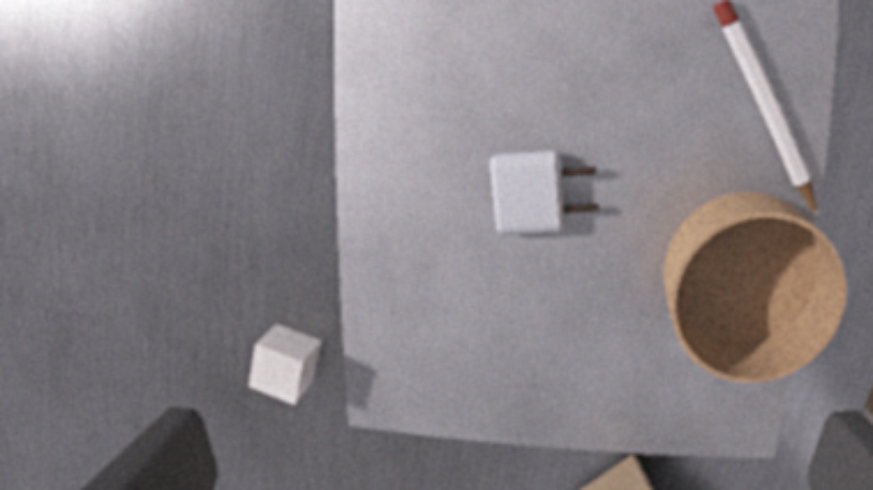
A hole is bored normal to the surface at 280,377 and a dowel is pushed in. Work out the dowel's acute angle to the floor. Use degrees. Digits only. 90
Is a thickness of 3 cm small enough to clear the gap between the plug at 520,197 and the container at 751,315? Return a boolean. True
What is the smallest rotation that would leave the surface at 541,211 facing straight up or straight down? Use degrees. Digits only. 0
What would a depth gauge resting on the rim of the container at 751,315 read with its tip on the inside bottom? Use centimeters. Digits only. 4
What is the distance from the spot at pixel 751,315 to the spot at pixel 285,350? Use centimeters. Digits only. 26
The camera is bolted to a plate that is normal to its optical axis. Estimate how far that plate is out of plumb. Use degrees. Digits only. 69
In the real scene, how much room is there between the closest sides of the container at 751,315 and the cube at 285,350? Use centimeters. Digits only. 20
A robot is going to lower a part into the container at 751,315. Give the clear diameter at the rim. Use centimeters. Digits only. 8
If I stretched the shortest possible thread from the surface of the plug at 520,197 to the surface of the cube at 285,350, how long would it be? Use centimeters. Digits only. 13
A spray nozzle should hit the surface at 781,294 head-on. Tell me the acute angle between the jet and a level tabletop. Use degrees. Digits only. 90
